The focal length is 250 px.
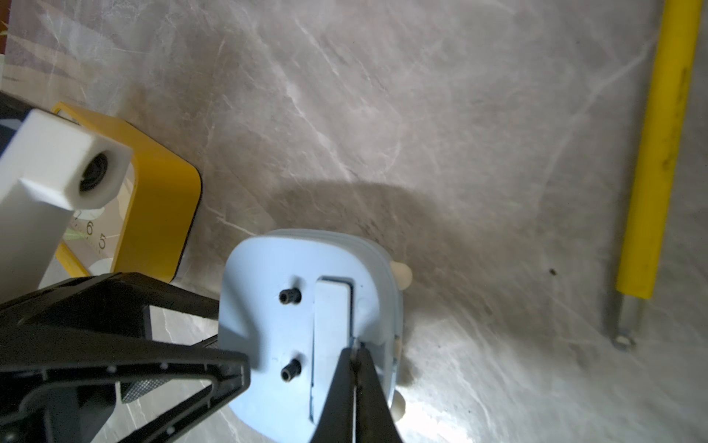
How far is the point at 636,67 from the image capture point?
99 mm

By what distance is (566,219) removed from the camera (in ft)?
0.348

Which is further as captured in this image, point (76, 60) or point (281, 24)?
point (76, 60)

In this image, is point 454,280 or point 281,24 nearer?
point 454,280

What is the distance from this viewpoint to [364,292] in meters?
0.097

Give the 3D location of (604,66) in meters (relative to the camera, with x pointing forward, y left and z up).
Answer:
(0.103, -0.104, 0.059)

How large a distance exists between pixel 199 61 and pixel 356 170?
16.5 cm

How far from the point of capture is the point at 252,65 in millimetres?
178

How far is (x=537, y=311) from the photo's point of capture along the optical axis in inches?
4.30

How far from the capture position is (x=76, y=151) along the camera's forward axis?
0.095 meters

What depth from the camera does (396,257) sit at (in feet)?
0.440

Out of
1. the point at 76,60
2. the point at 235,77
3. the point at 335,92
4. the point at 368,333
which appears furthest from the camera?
the point at 76,60

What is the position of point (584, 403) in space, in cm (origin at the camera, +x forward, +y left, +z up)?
(10.2, -9.6, -7.0)

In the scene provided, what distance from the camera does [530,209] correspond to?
111 mm

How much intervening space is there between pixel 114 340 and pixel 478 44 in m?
0.196

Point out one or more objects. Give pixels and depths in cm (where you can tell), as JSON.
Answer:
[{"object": "yellow stick", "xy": [659, 153]}, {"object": "yellow clock", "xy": [152, 191], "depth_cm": 16.5}, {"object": "long lid", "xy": [332, 326], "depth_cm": 10.0}]

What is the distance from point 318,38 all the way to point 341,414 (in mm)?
180

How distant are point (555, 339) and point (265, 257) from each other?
0.434 feet
